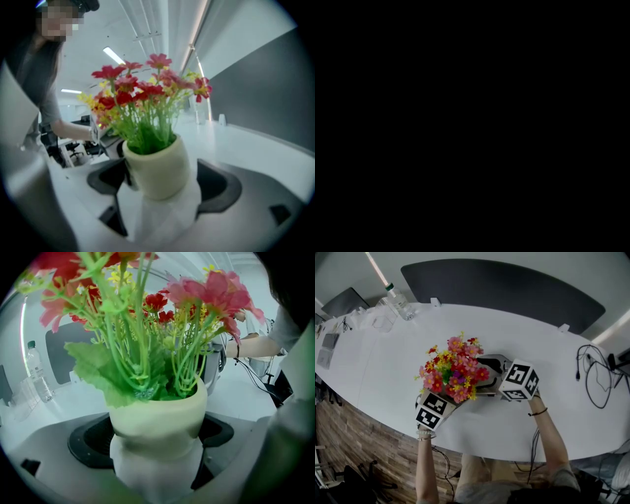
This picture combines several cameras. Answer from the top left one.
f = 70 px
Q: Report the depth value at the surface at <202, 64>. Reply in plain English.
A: The surface at <202, 64> sits 719 millimeters from the camera.
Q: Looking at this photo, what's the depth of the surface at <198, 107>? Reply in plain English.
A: The distance from the camera to the surface at <198, 107> is 407 millimeters.
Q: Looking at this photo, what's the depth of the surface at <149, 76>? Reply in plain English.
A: As far as I can tell, the surface at <149, 76> is 3253 millimeters from the camera.
